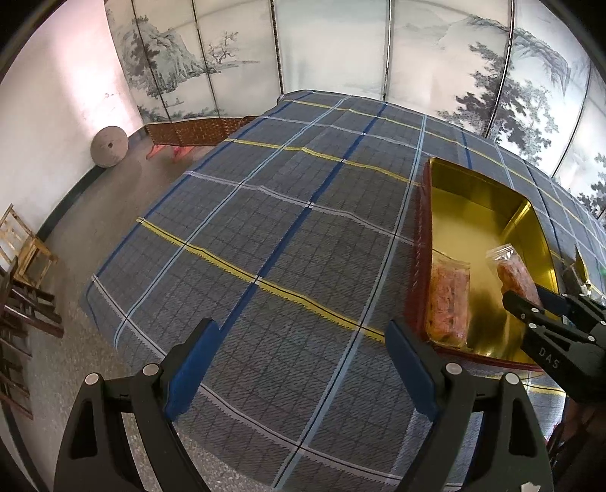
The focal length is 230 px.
Query: How far is the spot at (475, 104) from me, looking through this camera in millimeters? Just the number.
Result: 604
Query: Please identify which of the spot at (414, 246) and the spot at (199, 151) is nearest the camera.
Result: spot at (414, 246)
Query: Quick one: depth of the spot at (121, 206) in millimeters? Just the number.
Result: 1345
Query: For the log: distance between the spot at (121, 206) and the spot at (238, 314) in millimeters? Just the number.
Result: 1799
Query: How far back from the lens is the spot at (224, 274) in millimeters? Just the number.
Result: 219
Query: Does the spot at (258, 309) lie beyond 96 millimeters of the camera?
Result: Yes.
Query: Compute the depth of the spot at (238, 314) in camera coordinates. Answer in millimeters. Just the number.
Result: 195
